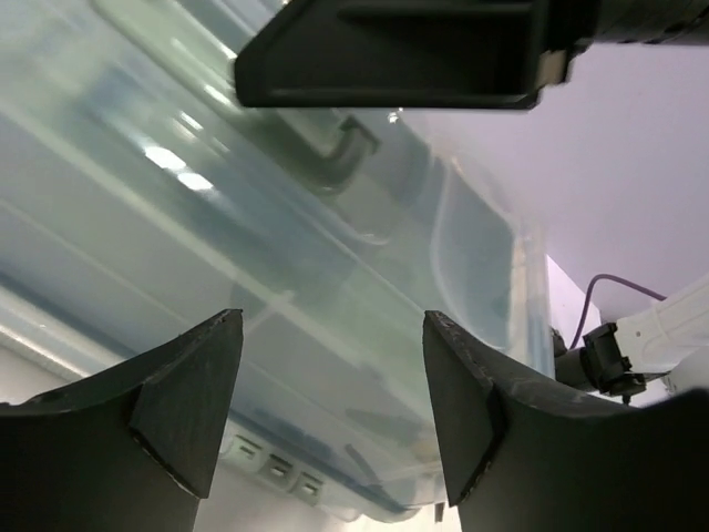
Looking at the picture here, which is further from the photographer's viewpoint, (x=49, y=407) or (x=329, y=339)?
(x=329, y=339)

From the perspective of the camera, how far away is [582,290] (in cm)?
88.1

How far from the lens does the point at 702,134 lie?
2.063ft

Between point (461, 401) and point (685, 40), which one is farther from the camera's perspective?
point (685, 40)

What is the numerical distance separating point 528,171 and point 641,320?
318 mm

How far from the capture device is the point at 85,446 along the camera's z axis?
0.062 meters

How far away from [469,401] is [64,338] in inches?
6.49

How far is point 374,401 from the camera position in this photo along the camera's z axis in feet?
0.598

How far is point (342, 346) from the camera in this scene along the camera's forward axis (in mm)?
164

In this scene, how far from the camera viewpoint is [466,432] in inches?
3.65

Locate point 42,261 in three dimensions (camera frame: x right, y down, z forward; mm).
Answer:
(-114, -4, 162)

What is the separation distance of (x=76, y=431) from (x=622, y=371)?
2.046 feet

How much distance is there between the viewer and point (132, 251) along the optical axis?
0.151 meters

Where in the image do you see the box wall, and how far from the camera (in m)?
(277, 277), 0.150 m

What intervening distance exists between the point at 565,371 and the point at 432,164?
1.634 feet

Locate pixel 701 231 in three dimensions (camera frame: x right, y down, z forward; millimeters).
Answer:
(603, -66, 729)

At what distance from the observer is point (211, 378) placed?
0.117 metres

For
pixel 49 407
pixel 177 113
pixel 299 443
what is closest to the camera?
pixel 49 407
